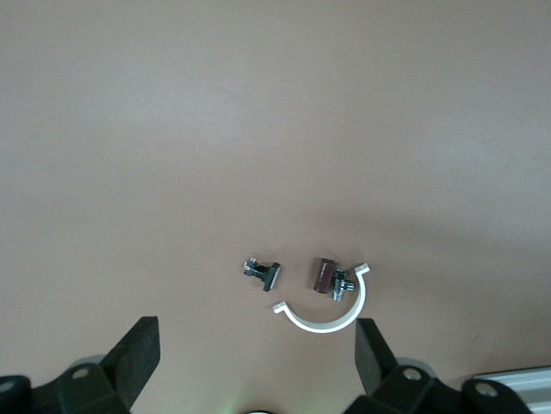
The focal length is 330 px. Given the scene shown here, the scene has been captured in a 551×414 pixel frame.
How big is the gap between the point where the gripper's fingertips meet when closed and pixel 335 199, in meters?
0.483

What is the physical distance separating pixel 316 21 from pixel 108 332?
2.370ft

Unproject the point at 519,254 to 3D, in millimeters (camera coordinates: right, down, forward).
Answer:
(459, 82, 628)

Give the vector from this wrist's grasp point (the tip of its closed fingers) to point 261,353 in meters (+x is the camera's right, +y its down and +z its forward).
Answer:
(-0.024, 0.229, 0.517)

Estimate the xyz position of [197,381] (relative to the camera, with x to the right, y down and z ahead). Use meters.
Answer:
(-0.170, 0.359, 0.697)

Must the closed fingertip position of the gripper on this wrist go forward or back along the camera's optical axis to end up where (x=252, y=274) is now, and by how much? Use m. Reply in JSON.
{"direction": "forward", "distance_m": 0.474}

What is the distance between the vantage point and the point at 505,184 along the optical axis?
608 millimetres

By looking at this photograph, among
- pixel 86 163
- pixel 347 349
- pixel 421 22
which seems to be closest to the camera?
pixel 421 22

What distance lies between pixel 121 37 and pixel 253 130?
286 millimetres

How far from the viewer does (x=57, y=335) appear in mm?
692

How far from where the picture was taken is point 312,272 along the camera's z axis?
25.57 inches

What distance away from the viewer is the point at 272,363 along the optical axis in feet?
2.244

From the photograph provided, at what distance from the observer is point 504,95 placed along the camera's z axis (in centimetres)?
58.3

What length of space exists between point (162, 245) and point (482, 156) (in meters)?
0.623

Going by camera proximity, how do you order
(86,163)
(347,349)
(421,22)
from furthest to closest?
1. (347,349)
2. (86,163)
3. (421,22)

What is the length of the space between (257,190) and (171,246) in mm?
203

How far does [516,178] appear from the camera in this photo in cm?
60.6

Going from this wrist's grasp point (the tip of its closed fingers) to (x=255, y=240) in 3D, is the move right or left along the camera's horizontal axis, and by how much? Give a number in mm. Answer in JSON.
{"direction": "left", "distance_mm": 34}

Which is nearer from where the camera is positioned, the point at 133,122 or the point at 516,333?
the point at 133,122

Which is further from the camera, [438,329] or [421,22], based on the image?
[438,329]

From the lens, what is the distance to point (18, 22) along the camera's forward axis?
0.592 meters

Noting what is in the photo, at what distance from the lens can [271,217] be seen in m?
0.635

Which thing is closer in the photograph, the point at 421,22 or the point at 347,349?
the point at 421,22

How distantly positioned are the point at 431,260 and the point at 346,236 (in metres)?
0.171

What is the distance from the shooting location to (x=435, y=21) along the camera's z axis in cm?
56.8

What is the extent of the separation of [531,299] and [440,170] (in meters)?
0.316

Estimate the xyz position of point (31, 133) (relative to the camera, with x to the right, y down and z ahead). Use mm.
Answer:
(-466, -146, 625)
